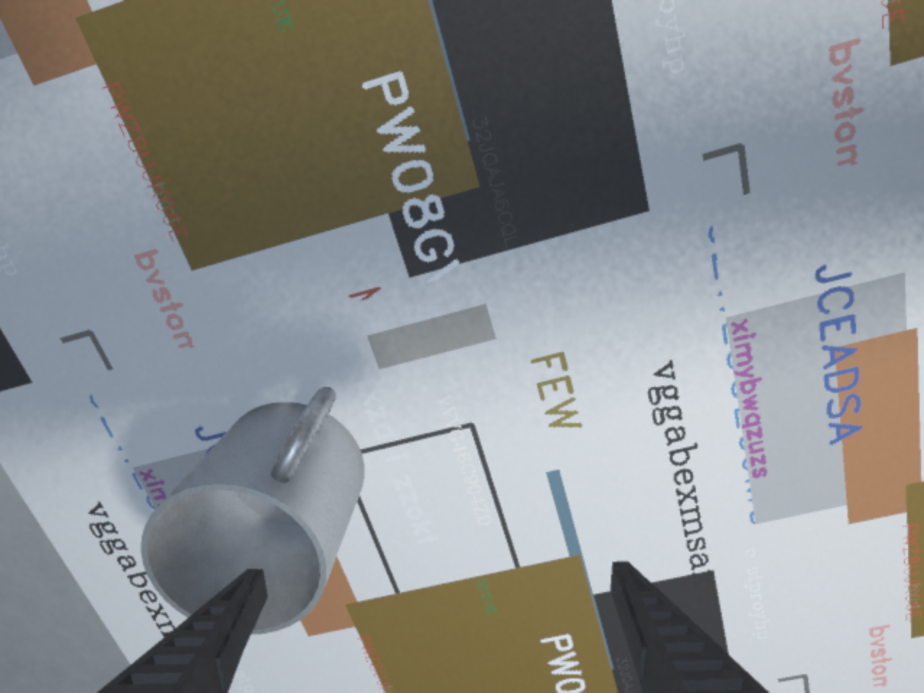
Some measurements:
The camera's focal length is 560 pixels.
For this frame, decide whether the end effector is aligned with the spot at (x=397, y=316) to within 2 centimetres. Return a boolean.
false
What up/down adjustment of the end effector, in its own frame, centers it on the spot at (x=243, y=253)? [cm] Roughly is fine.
up: 6 centimetres
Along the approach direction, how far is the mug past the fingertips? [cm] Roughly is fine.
16 centimetres
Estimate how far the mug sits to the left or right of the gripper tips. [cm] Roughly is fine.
left: 12 centimetres
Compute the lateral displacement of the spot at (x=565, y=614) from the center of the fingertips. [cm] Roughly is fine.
right: 7 centimetres
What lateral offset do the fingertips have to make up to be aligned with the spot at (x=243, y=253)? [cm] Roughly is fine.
left: 11 centimetres
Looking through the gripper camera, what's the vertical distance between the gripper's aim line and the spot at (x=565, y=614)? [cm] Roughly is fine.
down: 18 centimetres
